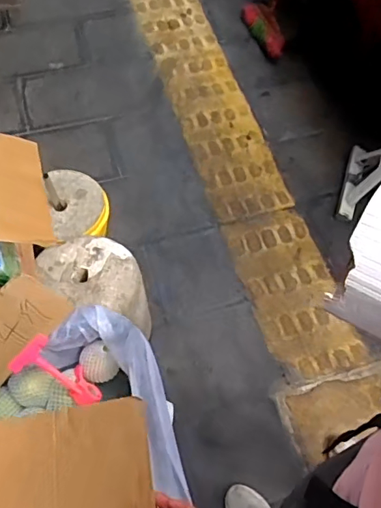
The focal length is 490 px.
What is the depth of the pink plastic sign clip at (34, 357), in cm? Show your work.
Edges: (30, 340), (99, 402)
Physical size ~ 17.1 cm
Size in the image = sqrt((99 - 30)**2 + (402 - 340)**2) = 93 px
Depth = focal length * physical size / size in the image = 490 * 17.1 / 93 = 90.1 cm
